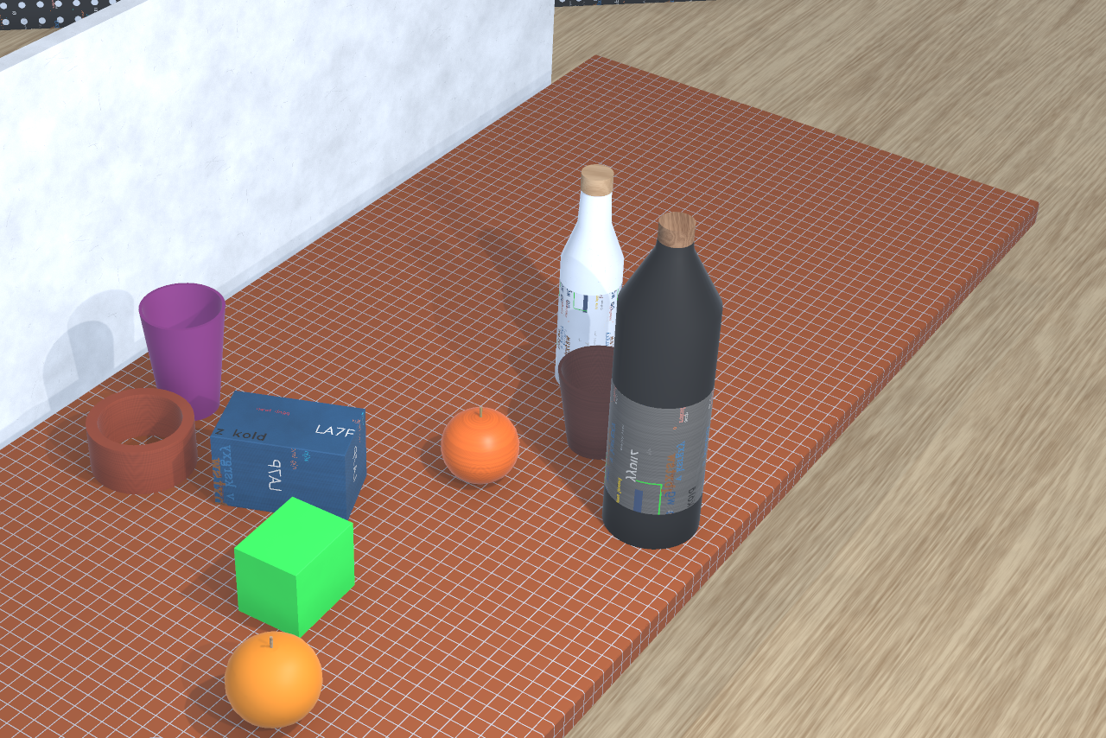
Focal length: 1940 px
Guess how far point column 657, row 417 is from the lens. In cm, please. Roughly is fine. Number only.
163
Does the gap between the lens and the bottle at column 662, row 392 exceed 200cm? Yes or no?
no
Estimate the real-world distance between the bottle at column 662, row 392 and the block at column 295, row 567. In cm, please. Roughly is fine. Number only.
33
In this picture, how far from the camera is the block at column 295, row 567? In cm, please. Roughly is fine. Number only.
157
